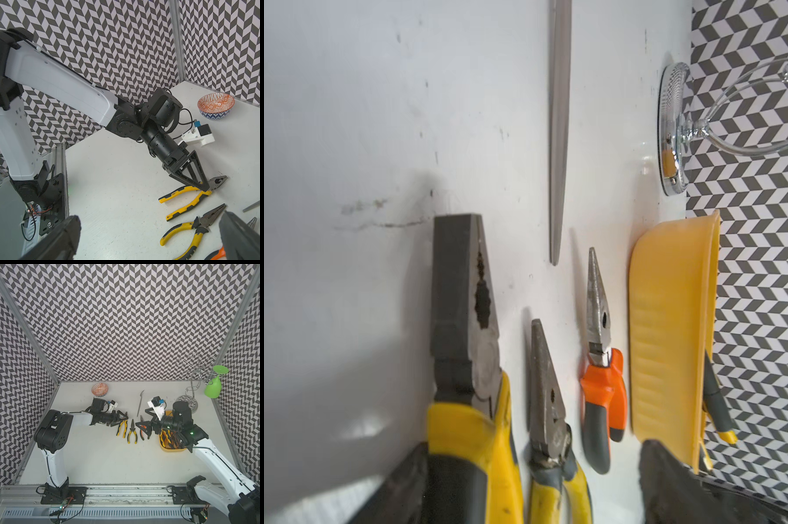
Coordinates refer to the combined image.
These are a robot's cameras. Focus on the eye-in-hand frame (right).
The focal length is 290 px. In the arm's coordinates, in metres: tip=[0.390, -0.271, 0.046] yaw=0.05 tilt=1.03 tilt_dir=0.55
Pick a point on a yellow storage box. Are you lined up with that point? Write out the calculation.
Yellow storage box: at (669, 326)
Spot straight below the gripper: (503, 439)
Offset right in the image ≈ 0.212 m
Offset up in the image ≈ 0.005 m
Image right, in the arm's axes = (cos(yaw), sin(yaw)) = (cos(0.05), sin(0.05)) = (0.999, 0.050)
Image up, in the arm's axes = (-sin(yaw), cos(yaw)) = (-0.050, 0.999)
Move = offset right * image right + offset up * image up = 0.212 * (0.999, 0.050) + 0.005 * (-0.050, 0.999) = (0.212, 0.016) m
Goal = tip + move = (0.390, -0.271) + (0.212, 0.016) = (0.602, -0.255) m
Length of the move = sqrt(0.212^2 + 0.016^2) = 0.213 m
Lined up (within 0.02 m)? 0.213 >= 0.02, so no
